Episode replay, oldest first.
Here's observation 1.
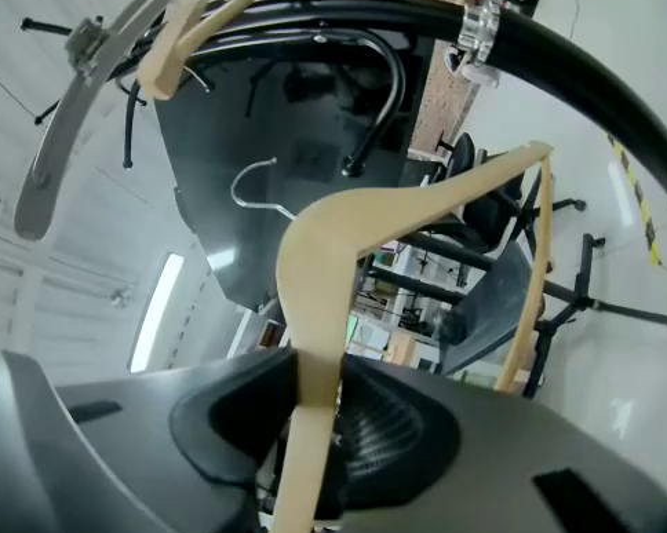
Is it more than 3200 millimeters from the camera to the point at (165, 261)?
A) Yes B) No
B
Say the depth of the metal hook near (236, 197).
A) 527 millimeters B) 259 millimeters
A
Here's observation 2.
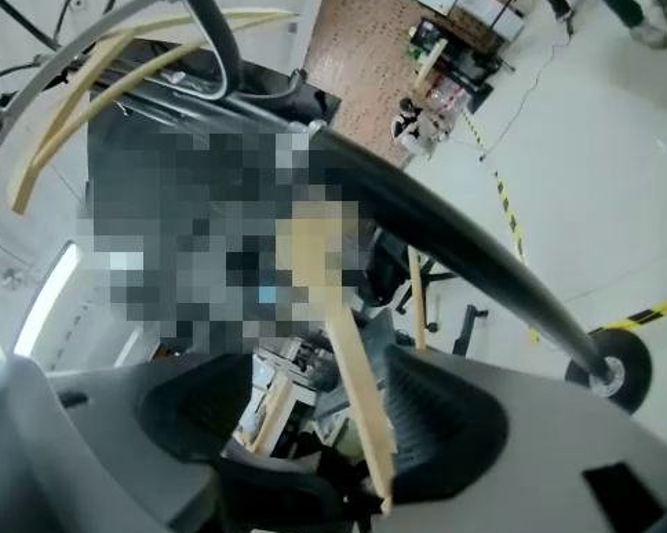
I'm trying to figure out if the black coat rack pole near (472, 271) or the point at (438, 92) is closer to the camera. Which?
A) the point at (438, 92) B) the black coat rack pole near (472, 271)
B
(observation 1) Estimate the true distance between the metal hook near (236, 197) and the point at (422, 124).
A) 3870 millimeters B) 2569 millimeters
A
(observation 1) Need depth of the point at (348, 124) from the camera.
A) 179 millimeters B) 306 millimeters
B
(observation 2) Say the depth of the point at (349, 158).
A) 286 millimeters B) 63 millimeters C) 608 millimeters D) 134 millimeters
D
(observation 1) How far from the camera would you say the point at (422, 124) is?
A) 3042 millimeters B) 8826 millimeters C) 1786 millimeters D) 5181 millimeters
A
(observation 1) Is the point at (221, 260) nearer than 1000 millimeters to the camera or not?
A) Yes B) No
A
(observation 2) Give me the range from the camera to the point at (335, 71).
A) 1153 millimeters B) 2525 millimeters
B
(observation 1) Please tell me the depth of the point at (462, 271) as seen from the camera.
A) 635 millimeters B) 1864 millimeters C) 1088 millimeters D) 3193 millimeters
B
